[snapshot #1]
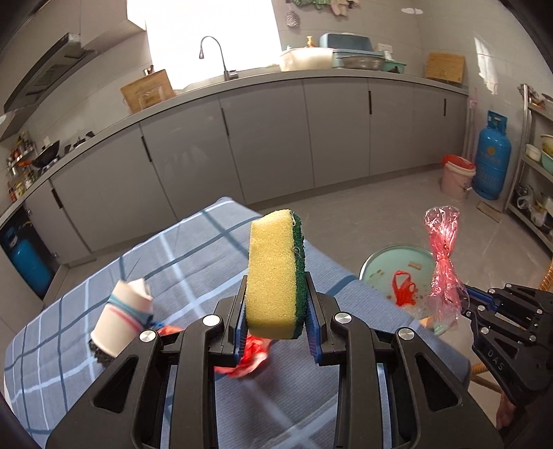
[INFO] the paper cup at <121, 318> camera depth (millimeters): 179
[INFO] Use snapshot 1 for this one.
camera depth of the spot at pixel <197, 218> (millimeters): 427
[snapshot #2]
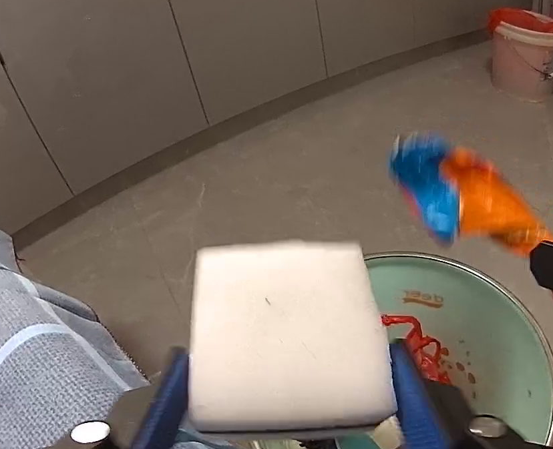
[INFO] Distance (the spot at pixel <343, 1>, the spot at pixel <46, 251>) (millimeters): 1116
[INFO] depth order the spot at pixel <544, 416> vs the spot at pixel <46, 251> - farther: spot at pixel <46, 251>
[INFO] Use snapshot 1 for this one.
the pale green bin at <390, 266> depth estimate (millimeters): 436
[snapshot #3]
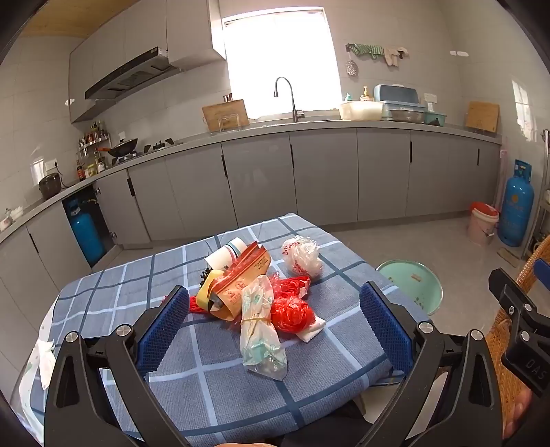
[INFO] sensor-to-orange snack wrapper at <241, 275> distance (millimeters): 359
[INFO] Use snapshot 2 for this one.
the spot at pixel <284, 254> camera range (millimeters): 123
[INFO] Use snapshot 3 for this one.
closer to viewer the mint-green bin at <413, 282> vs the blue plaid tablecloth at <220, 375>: blue plaid tablecloth
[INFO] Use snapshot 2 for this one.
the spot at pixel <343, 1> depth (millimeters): 1094
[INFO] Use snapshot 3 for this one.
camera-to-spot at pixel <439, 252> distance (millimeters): 1075
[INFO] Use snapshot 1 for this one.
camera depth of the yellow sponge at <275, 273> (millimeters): 100
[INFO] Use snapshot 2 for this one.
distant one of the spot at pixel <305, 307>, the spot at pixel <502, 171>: spot at pixel <502, 171>
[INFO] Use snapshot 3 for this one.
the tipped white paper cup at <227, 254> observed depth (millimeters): 425
